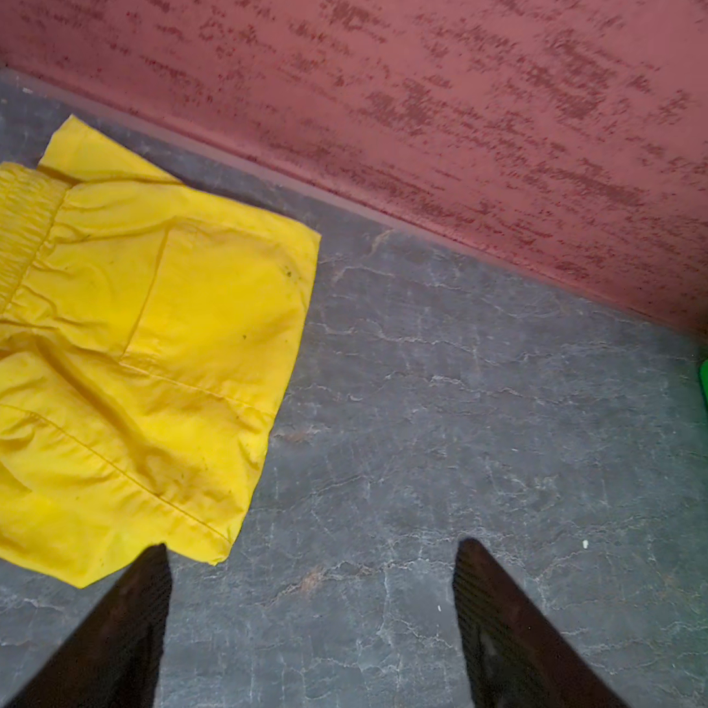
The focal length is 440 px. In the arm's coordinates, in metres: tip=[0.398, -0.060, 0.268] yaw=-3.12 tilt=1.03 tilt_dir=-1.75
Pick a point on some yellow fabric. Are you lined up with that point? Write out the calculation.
Yellow fabric: pixel (54, 404)
Spot straight below the gripper: (193, 588)
Error right in the image ≈ -0.103 m
Error up in the image ≈ 0.096 m
Image right, in the arm's axes = (cos(yaw), sin(yaw)) = (cos(-3.12), sin(-3.12)) = (-1.000, -0.022)
Image up, in the arm's axes = (-sin(yaw), cos(yaw)) = (0.022, -1.000)
Move = error right * image right + error up * image up = -0.103 * (-1.000, -0.022) + 0.096 * (0.022, -1.000) = (0.105, -0.094) m
Goal = tip + move = (0.398, -0.060) + (0.105, -0.094) = (0.503, -0.154) m
Distance to move = sqrt(0.105^2 + (-0.094)^2) = 0.141 m
Lined up (within 0.02 m)? 0.141 >= 0.02, so no
